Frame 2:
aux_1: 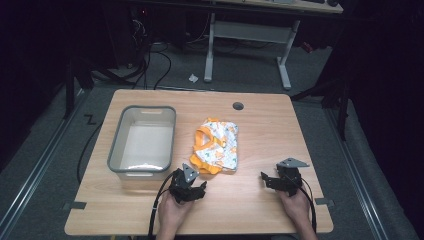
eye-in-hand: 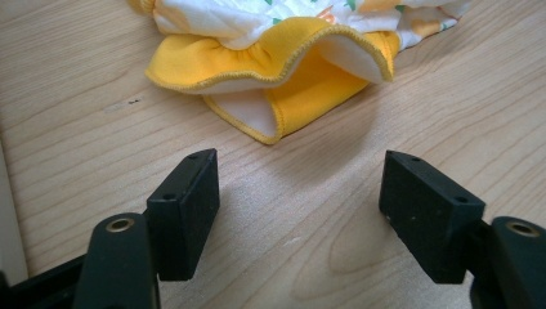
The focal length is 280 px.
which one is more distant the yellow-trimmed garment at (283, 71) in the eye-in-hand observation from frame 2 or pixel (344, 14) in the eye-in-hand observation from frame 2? In terms of distance to the camera, between the yellow-trimmed garment at (283, 71) in the eye-in-hand observation from frame 2 and pixel (344, 14) in the eye-in-hand observation from frame 2 the larger belongs to pixel (344, 14) in the eye-in-hand observation from frame 2.
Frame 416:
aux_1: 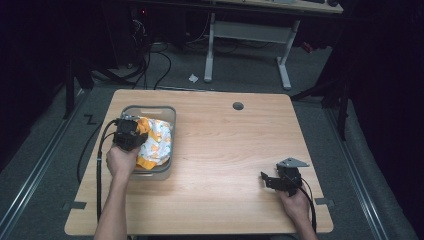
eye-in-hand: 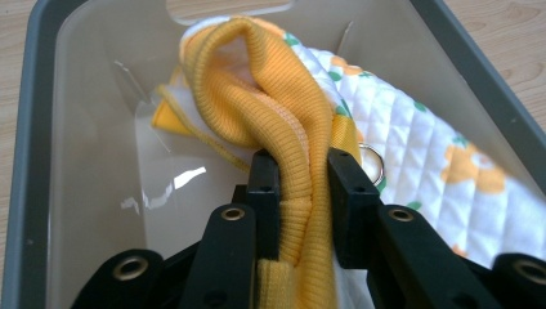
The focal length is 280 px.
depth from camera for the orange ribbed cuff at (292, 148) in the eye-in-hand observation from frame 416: Judging by eye, the orange ribbed cuff at (292, 148) in the eye-in-hand observation from frame 416 is 91 millimeters from the camera.
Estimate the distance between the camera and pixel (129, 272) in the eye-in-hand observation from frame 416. In camera coordinates, pixel (129, 272) in the eye-in-hand observation from frame 416 has a depth of 55 millimeters.
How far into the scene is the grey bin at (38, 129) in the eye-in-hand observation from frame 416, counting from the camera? The range from the camera to the grey bin at (38, 129) in the eye-in-hand observation from frame 416 is 111 millimeters.
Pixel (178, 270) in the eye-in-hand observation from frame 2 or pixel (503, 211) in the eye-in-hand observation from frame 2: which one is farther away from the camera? Measured from the camera, the farther of pixel (178, 270) in the eye-in-hand observation from frame 2 and pixel (503, 211) in the eye-in-hand observation from frame 2 is pixel (503, 211) in the eye-in-hand observation from frame 2.
